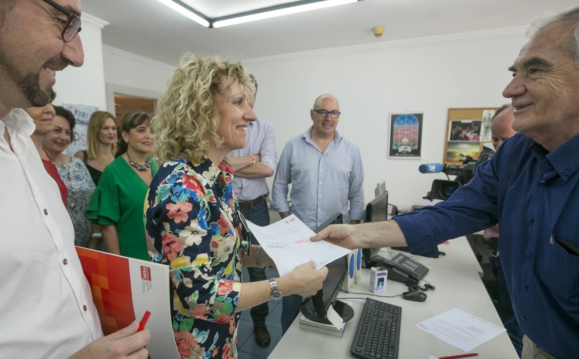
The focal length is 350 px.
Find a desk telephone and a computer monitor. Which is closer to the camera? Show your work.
Desk telephone: at (401, 267), depth: about 137.9 cm
Computer monitor: at (329, 286), depth: about 102.8 cm
Comparison: 102.8 < 137.9
Closer to the camera: computer monitor
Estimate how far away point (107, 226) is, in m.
1.28
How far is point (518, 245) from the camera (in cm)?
87.2
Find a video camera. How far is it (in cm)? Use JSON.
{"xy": [453, 170], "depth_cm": 158.3}
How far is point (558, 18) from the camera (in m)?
0.81
